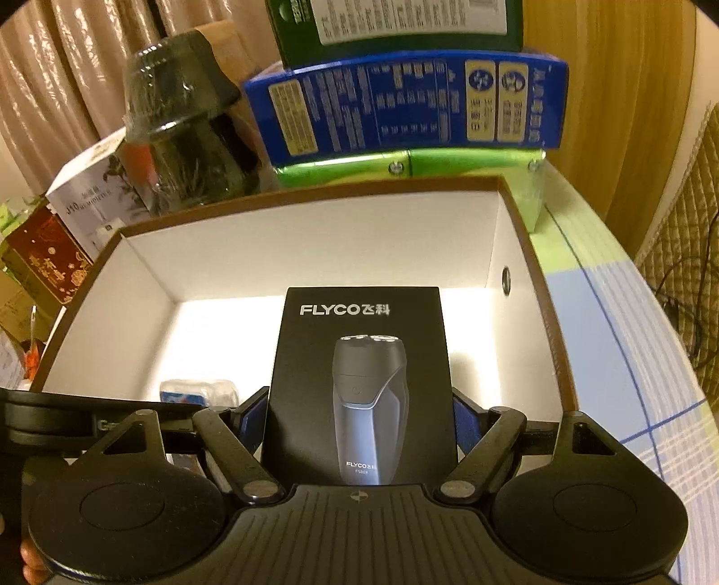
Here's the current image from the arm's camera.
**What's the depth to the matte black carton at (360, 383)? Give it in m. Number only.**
0.123

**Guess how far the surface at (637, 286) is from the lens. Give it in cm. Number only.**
25.4

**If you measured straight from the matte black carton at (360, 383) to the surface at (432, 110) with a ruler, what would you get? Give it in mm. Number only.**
234

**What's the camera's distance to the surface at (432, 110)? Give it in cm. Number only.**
24.0

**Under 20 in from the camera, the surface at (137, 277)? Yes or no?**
yes

